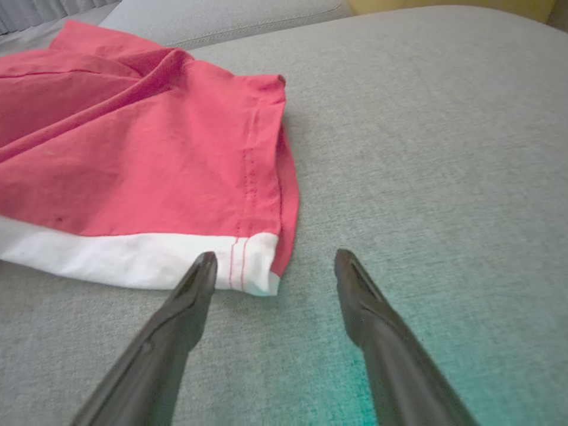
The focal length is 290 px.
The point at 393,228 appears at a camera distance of 5 in.
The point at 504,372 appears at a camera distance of 4 in.
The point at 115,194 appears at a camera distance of 6 in.
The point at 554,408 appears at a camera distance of 4 in.
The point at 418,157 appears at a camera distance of 6 in.
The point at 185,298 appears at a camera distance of 3 in.
